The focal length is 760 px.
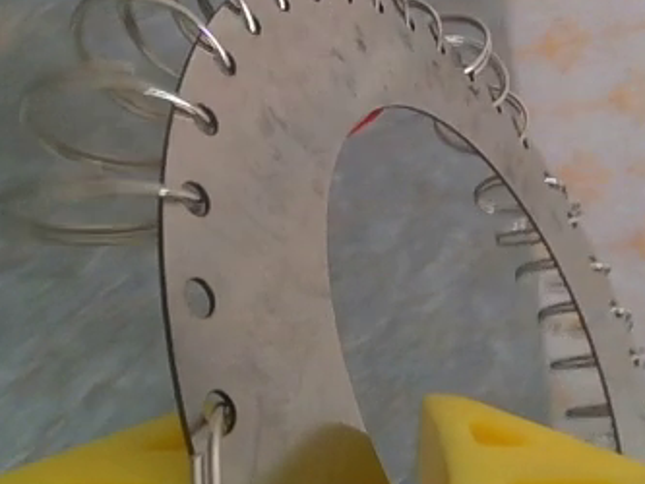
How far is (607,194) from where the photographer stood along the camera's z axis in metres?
0.74

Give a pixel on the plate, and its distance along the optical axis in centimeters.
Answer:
(272, 250), 9.2 centimeters

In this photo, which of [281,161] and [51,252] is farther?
[51,252]

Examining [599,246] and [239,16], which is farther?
[599,246]

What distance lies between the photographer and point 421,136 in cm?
52.5

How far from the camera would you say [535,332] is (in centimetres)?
68.3

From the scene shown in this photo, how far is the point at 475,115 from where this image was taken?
16.0 centimetres

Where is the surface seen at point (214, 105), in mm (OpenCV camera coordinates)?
(-13, -17, 93)

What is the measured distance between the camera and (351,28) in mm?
128

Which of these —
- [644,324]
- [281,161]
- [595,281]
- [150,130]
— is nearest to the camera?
[281,161]

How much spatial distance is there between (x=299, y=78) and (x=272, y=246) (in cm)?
3.0

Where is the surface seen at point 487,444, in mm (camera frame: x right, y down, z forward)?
(17, 21, 82)

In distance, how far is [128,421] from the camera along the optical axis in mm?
284

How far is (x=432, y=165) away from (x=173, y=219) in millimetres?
466

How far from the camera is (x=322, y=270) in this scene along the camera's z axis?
98mm

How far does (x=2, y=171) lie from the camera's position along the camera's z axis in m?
0.25

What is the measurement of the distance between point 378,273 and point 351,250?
0.03 meters

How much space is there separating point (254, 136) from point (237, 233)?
1.5 centimetres
